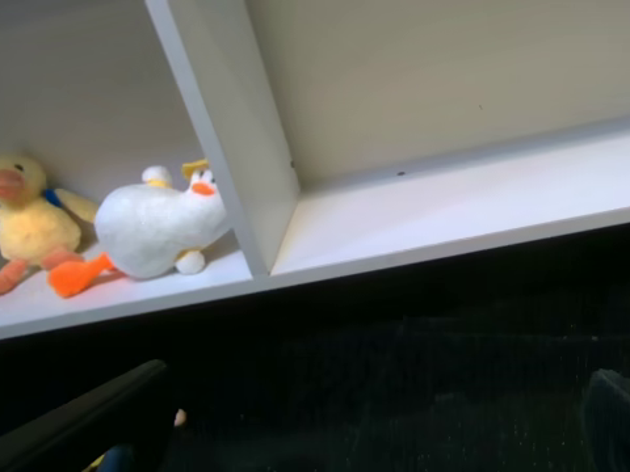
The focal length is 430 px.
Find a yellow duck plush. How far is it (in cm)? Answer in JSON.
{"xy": [30, 223], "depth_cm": 40.2}
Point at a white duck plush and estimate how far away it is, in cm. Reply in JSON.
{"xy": [159, 223], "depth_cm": 33.3}
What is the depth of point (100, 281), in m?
0.37
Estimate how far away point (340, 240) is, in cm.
34.5
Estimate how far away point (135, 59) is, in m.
0.41
